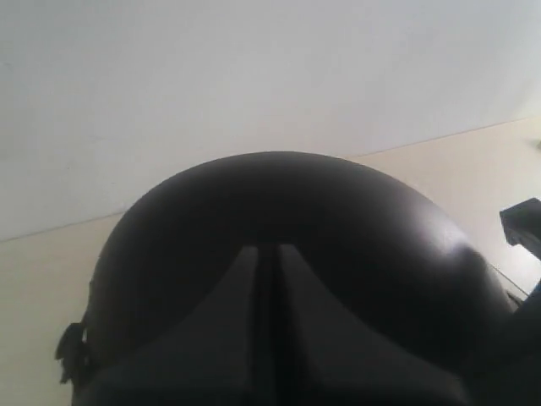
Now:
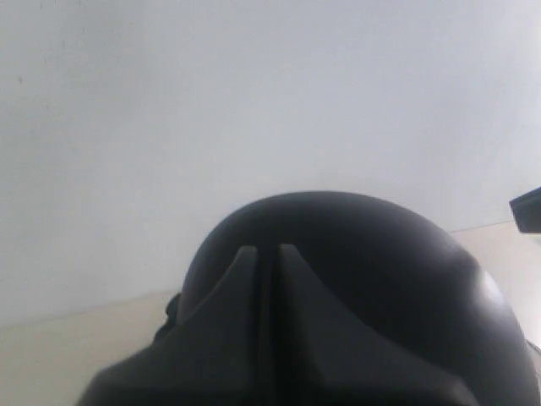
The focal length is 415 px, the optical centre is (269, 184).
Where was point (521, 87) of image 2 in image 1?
out of view
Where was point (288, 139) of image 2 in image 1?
[264, 45]
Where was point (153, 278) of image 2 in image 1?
[123, 201]
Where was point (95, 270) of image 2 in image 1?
[55, 197]
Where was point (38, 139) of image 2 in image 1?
out of view
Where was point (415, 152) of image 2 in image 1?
[412, 54]
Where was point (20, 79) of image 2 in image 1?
out of view
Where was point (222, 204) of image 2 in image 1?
[192, 122]
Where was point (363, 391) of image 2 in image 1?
on the gripper
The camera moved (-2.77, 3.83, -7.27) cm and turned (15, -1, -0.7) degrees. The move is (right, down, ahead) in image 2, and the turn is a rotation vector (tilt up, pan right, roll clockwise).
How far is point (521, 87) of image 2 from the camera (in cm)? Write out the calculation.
Match in image 1: out of view, so can't triangulate
Depth ~ 92.0 cm
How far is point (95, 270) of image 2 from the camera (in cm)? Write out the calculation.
Match in image 1: (55, 197)
Lens distortion: small
With the camera's turn undone = (55, 197) rotated by (-15, 1, 0.7) degrees = (54, 306)
Disparity in x = 54 - 95 = -41 px
Pixels from centre = 54 - 269 = -215 px
Depth = (focal length * move right - pixels from centre * move ahead) / disparity = (415 * (-2.77) - (-215) * (-7.27)) / (-41) = (-1149.55 - 1563.05) / (-41) = -2712.6 / (-41) = 66.2 cm
